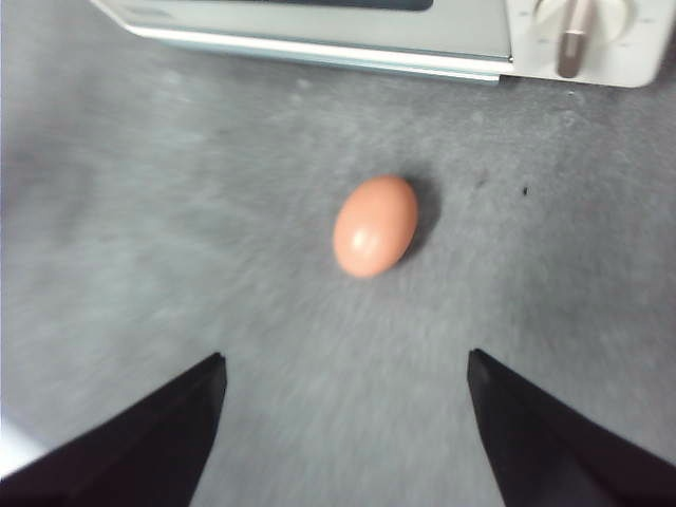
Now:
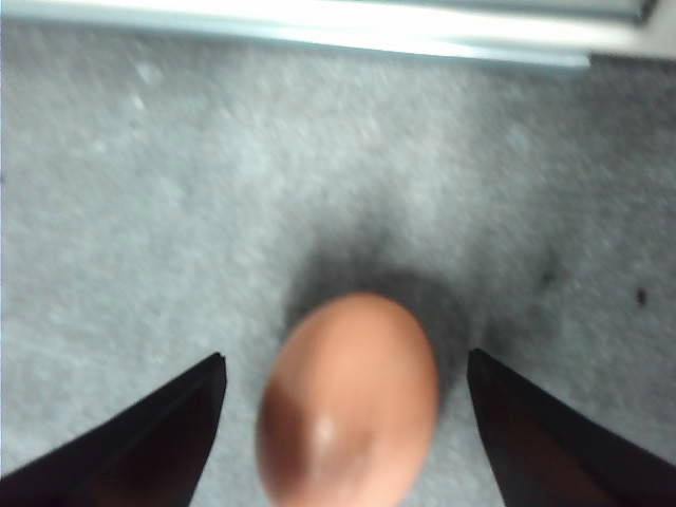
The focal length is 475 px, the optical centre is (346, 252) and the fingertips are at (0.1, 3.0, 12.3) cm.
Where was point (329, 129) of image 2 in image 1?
[387, 111]
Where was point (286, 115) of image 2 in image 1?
[368, 105]
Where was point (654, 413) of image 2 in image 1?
[523, 242]
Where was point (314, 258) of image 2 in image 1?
[372, 171]
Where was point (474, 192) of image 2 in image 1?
[452, 142]
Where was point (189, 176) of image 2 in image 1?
[317, 133]
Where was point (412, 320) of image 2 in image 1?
[410, 190]
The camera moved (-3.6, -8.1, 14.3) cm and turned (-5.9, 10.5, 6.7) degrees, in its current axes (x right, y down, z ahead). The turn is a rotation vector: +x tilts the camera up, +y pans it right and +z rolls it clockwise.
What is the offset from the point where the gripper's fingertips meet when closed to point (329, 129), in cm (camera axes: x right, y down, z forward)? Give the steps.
Match in image 1: (387, 111)
Lens distortion: small
With the camera's turn undone = (387, 111) rotated by (5.9, -10.5, -6.7) degrees = (279, 56)
Disparity in y = 56 - 129 = -73 px
Pixels from centre = 56 - 252 = -196 px
Depth = (focal length × move down - pixels from centre × move ahead) / disparity = (475 × (-8.1) - (-196) × 14.3) / (-73) = (-3847.5 - (-2802.8)) / (-73) = -1044.7 / (-73) = 14.3 cm
Right of the camera = (x - centre x) × depth / focal length = (329 - 346) × 14.3 / 475 = -0.5 cm
Down from the camera = (y - centre y) × depth / focal length = (129 - 252) × 14.3 / 475 = -3.7 cm
From the fingertips = (right, down, depth) - fingertips = (-0.5, -3.7, 14.3) - (0.1, 3.0, 12.3) = (-0.6, -6.7, 2.0) cm
If I closed now, would that point be between the fingertips? no
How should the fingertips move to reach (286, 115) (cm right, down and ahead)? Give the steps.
Match in image 1: (368, 105)
Lens distortion: small
With the camera's turn undone = (368, 105) rotated by (5.9, -10.5, -6.7) degrees = (259, 51)
Disparity in y = 51 - 115 = -64 px
Pixels from centre = 51 - 252 = -201 px
Depth = (focal length × move down - pixels from centre × move ahead) / disparity = (475 × (-8.1) - (-201) × 14.3) / (-64) = (-3847.5 - (-2874.3)) / (-64) = -973.2 / (-64) = 15.2 cm
Right of the camera = (x - centre x) × depth / focal length = (286 - 346) × 15.2 / 475 = -1.9 cm
Down from the camera = (y - centre y) × depth / focal length = (115 - 252) × 15.2 / 475 = -4.4 cm
From the fingertips = (right, down, depth) - fingertips = (-1.9, -4.4, 15.2) - (0.1, 3.0, 12.3) = (-2.0, -7.4, 2.9) cm
If I closed now, would that point be between the fingertips? no
